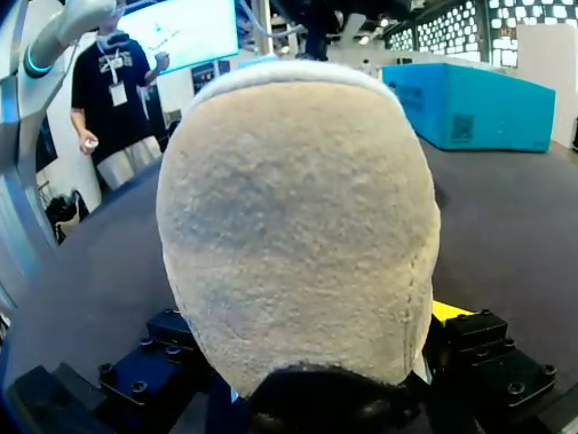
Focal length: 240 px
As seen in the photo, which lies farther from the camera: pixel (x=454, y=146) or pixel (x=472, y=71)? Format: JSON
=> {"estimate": "pixel (x=454, y=146)"}
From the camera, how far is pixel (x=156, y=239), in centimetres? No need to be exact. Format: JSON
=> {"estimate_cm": 23}
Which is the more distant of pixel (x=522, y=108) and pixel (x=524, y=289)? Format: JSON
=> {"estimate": "pixel (x=522, y=108)"}
